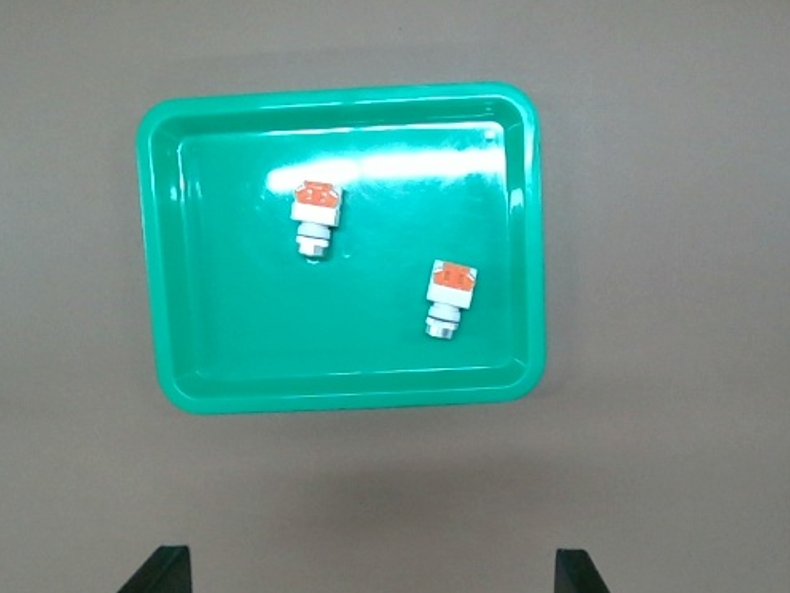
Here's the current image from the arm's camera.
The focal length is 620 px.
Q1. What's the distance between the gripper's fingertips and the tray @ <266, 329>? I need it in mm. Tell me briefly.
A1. 409 mm in a straight line.

